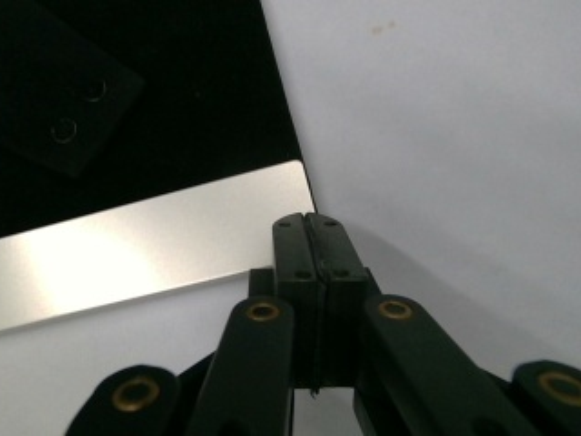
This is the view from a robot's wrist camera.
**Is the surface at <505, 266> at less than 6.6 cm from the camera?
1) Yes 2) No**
2

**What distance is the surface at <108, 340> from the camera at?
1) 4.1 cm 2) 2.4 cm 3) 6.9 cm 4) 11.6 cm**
4

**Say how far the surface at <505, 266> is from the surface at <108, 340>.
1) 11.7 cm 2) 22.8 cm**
1

